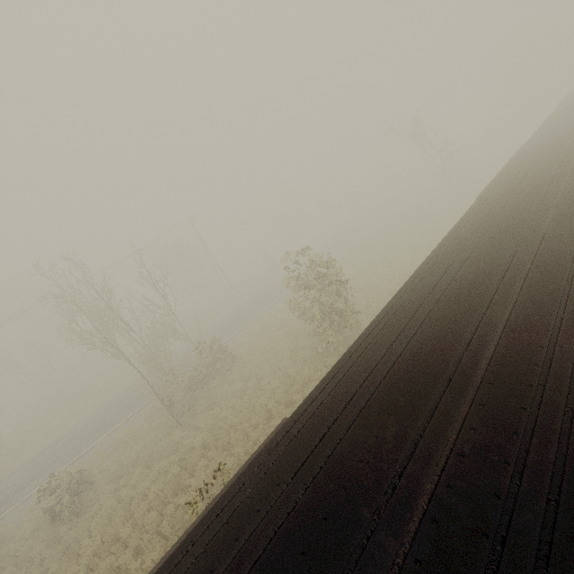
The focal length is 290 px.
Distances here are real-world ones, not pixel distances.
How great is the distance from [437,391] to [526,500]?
1258 millimetres

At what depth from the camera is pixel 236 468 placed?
1131 cm

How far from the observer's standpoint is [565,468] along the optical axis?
2455mm

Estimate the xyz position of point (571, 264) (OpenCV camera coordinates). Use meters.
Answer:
(4.55, -0.37, 4.58)

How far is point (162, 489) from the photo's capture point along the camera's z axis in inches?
508

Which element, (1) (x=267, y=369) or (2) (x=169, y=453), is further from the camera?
(1) (x=267, y=369)

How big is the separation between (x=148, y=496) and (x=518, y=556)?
14586mm

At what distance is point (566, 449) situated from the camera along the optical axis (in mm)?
2543

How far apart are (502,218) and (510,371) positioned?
17.3ft

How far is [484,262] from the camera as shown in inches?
221

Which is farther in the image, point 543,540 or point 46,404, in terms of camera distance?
point 46,404

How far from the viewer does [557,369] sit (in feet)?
10.6

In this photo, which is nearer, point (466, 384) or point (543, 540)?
point (543, 540)

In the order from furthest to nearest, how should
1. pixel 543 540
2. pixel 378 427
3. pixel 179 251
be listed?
pixel 179 251 → pixel 378 427 → pixel 543 540

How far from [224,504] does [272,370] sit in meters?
13.2

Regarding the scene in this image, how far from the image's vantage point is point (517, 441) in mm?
2746

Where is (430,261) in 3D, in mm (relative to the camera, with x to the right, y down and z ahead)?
(3639, -650, 7301)

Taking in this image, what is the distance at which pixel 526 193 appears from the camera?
7.72 metres

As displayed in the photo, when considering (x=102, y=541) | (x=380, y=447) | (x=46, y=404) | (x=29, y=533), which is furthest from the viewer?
(x=46, y=404)
